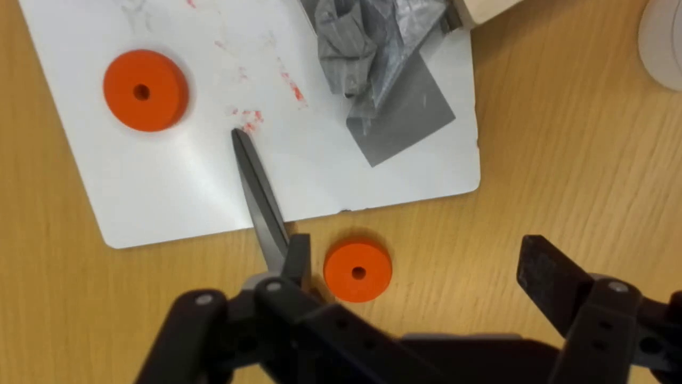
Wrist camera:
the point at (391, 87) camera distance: 182 millimeters
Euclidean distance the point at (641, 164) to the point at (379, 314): 157 millimeters
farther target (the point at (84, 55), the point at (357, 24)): The point at (84, 55)
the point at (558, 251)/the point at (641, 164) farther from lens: The point at (641, 164)
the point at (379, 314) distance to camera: 224 millimeters
